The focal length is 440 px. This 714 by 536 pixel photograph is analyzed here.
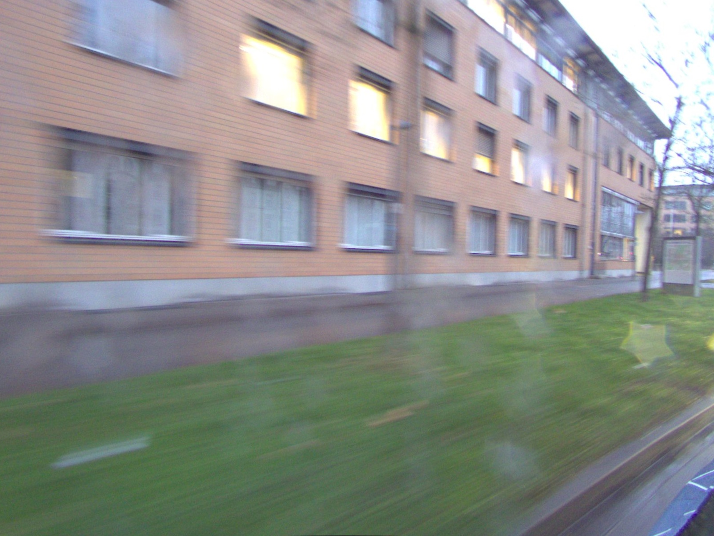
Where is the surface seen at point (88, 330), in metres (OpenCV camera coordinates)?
(-4.01, 0.90, 6.54)

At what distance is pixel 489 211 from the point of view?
2029 cm

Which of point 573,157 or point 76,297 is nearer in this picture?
point 76,297

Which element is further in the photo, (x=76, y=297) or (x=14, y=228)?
(x=76, y=297)

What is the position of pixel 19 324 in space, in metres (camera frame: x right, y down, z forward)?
(-5.27, 0.84, 6.81)

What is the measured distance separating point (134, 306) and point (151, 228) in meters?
3.26

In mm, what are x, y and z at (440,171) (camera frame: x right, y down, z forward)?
(3201, -3573, 17066)

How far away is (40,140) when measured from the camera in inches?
308

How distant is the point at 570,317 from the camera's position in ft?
30.4

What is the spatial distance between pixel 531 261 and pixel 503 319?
1588 cm

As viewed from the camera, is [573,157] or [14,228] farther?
[573,157]

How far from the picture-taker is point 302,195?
42.8 feet

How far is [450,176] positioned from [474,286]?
4.31 m

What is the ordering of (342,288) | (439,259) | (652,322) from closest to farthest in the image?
(652,322) < (342,288) < (439,259)

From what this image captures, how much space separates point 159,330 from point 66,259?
303 centimetres

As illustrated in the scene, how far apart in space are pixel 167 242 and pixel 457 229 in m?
11.8

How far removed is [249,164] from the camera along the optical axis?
11.0m

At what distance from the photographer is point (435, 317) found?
9182mm

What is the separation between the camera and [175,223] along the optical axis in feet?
35.4

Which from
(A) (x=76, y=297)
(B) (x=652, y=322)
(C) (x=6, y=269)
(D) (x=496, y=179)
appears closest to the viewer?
(C) (x=6, y=269)

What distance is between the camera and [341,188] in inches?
522

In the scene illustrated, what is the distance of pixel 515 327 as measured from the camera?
25.9ft

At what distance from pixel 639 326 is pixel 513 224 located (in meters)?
14.8
